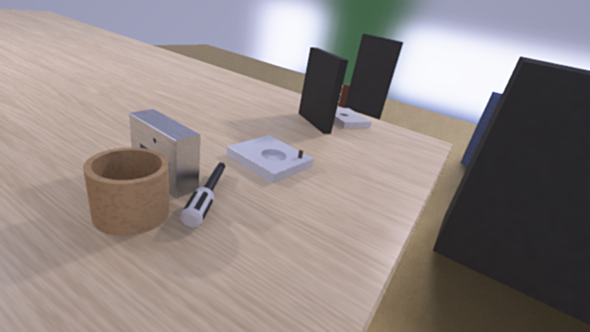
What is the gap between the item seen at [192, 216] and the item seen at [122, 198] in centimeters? 1.3
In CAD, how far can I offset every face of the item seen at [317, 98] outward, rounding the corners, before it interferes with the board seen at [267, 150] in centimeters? 10.4
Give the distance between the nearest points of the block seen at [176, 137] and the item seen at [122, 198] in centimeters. 0.9
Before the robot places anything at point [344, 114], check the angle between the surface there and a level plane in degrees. 1
